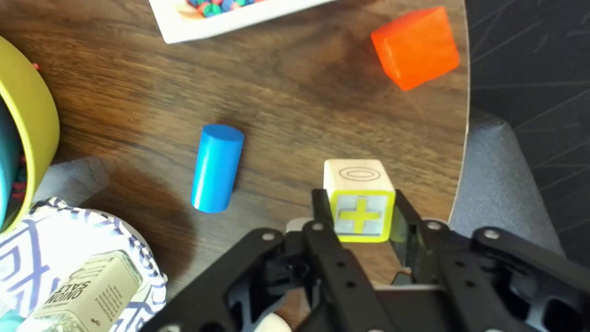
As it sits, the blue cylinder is 3 cm tall.
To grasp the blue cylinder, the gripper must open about 3 cm.
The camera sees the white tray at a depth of 17 cm.
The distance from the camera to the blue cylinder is 23 cm.
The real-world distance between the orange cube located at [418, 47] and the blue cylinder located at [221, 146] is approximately 14 cm.
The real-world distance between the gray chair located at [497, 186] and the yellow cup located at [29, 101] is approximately 110 cm.
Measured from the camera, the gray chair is 100 cm away.
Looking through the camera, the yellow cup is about 22 cm away.
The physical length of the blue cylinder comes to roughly 7 cm.
